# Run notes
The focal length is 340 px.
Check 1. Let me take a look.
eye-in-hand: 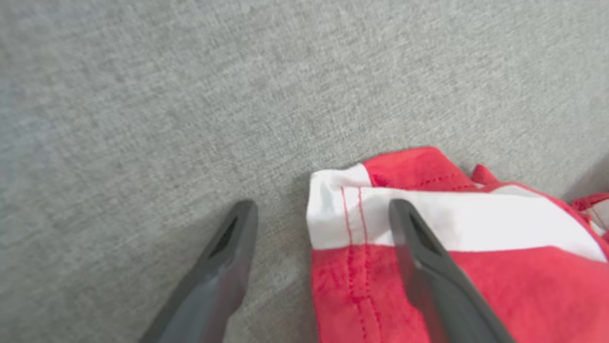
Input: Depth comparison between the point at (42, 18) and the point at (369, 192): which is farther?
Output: Looks like the point at (369, 192).
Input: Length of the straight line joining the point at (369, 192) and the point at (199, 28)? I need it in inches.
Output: approx 2.5 inches
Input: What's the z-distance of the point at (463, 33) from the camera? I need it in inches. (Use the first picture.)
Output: About 4.8 inches.
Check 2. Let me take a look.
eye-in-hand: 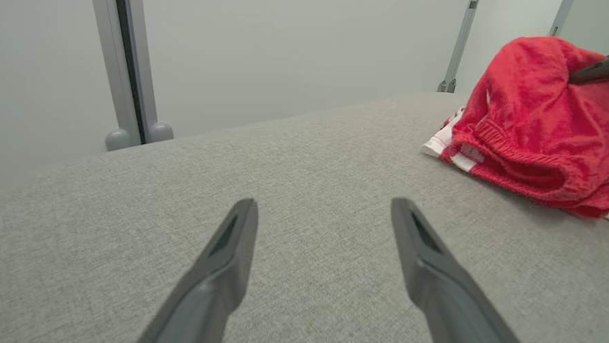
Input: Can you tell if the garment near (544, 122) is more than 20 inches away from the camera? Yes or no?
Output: no
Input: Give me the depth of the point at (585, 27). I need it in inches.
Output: 35.4 inches.
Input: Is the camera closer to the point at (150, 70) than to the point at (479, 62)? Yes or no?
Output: yes
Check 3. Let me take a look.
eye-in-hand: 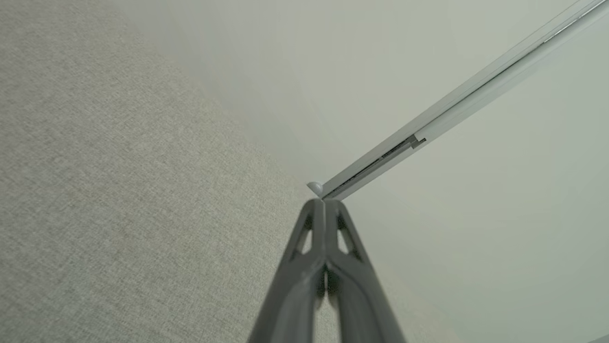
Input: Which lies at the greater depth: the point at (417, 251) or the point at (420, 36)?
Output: The more distant is the point at (417, 251).
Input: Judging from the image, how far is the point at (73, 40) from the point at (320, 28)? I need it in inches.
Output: About 18.6 inches, straight-line.
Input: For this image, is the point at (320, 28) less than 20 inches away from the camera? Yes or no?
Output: no
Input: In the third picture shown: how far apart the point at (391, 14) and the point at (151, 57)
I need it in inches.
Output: The distance is about 18.1 inches.
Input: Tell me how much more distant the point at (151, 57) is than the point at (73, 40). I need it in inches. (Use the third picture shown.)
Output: The point at (151, 57) is 2.4 inches farther back.
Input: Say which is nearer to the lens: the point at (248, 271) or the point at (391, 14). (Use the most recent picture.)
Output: The point at (248, 271), I think.
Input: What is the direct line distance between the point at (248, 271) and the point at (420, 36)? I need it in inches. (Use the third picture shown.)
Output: About 22.3 inches.
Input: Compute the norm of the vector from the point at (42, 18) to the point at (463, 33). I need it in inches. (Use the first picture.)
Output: About 4.9 inches apart.
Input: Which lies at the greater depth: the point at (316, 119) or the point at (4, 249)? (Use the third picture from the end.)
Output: The point at (316, 119) lies farther out.
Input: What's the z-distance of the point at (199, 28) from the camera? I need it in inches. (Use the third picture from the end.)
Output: Maybe 3.2 inches.
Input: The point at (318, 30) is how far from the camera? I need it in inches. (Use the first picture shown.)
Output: Roughly 3.8 inches from the viewpoint.
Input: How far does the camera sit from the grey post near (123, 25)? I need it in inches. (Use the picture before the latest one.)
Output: I'd say 20.9 inches.
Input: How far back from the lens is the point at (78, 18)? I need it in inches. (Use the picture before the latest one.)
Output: I'd say 19.0 inches.
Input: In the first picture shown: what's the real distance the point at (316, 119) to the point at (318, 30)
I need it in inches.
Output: Roughly 1.0 inches.
